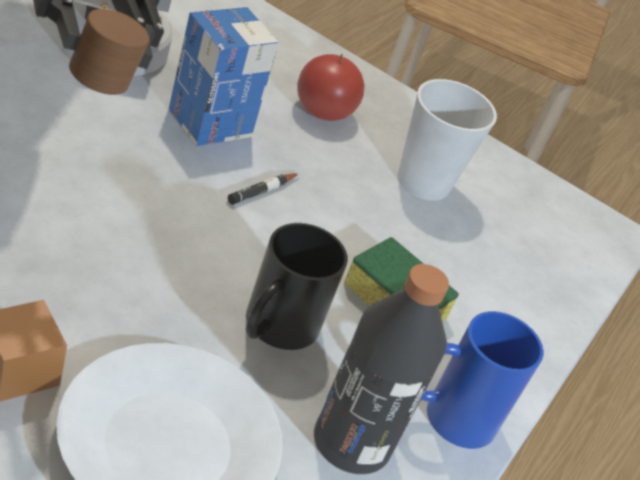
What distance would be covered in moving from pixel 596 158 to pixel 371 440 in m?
2.306

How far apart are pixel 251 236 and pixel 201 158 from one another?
0.120m

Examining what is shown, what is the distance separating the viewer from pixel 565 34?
8.208 ft

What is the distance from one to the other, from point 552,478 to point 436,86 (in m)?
1.194

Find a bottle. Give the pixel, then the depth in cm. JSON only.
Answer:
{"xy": [384, 375], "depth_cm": 82.0}

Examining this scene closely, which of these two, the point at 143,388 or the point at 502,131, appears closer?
the point at 143,388

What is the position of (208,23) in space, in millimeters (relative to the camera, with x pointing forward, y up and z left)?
(1103, 219, 113)

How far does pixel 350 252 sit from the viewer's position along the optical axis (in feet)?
3.607

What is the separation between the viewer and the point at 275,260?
92.6 centimetres

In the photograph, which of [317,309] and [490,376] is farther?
[317,309]

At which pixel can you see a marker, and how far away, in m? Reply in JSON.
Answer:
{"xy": [260, 188], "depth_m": 1.118}

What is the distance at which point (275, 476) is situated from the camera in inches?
33.43

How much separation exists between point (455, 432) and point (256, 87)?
0.424m

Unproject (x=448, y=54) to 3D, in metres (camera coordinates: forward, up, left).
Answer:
(3.221, 0.548, -0.380)

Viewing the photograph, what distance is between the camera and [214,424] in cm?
89.3

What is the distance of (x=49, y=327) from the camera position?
2.821 ft

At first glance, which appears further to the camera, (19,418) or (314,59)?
(314,59)

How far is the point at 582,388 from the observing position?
2340mm

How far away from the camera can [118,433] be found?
0.861 m
